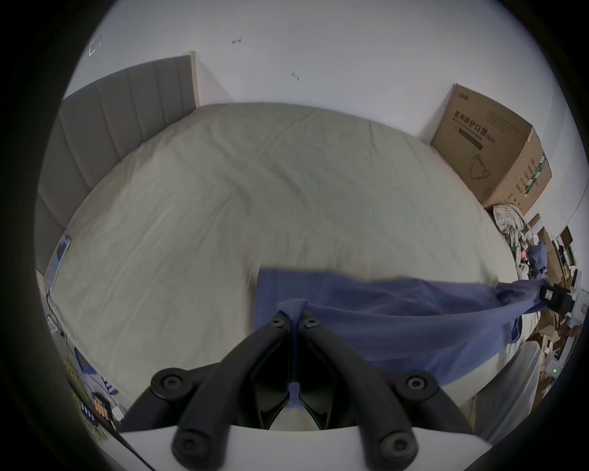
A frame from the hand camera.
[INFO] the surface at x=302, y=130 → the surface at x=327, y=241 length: 443 millimeters
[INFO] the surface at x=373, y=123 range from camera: 742 millimeters
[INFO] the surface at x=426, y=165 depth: 522 millimeters
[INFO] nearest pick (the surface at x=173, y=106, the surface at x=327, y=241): the surface at x=327, y=241
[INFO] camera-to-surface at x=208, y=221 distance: 252 millimeters
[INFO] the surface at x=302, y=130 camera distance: 510 millimeters
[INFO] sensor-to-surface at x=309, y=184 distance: 328 millimeters
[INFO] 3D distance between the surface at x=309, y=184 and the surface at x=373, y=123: 761 millimeters
